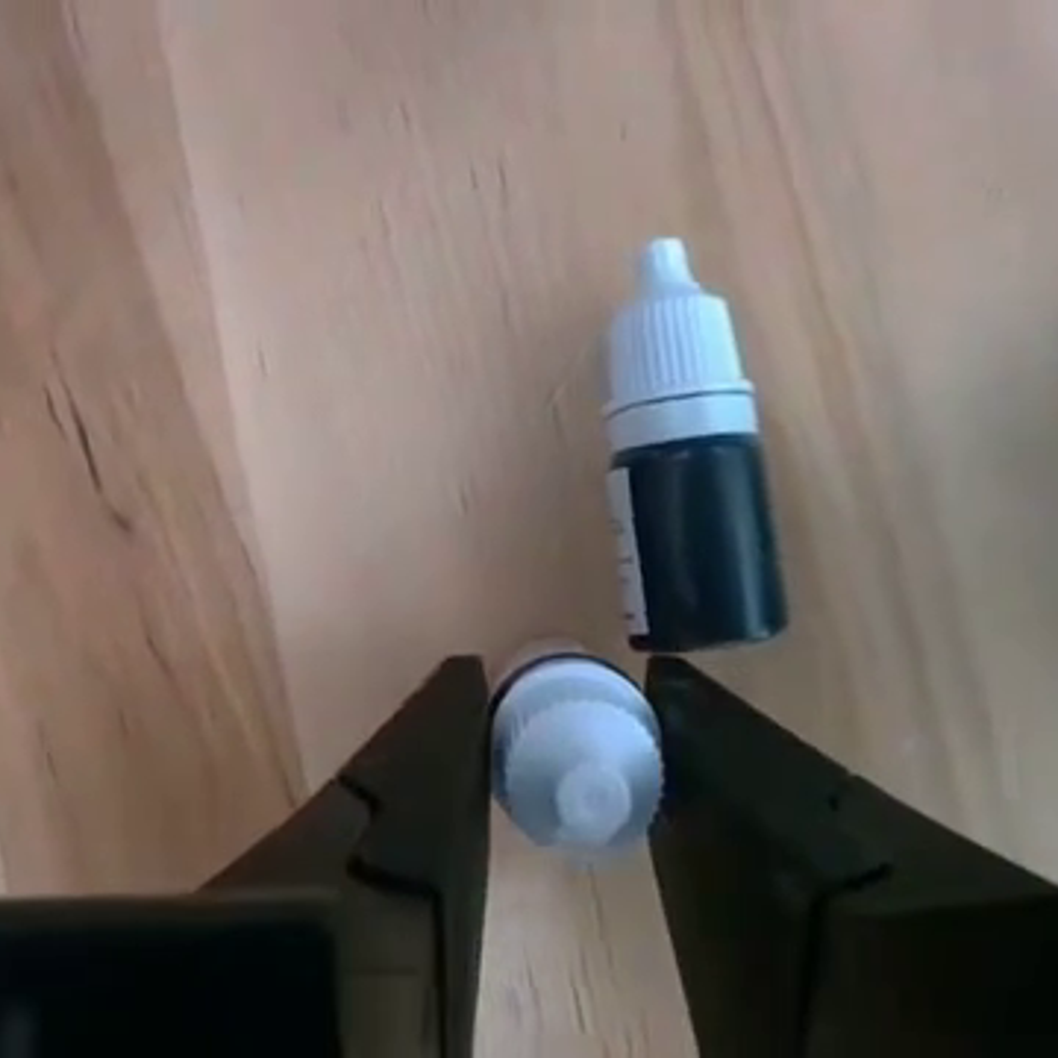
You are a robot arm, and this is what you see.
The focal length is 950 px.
At its longest, the dark bottle measures roughly five centimetres.
The direct distance between the dark bottle near x=689, y=504 and the white cap near x=571, y=730 works out to three centimetres.
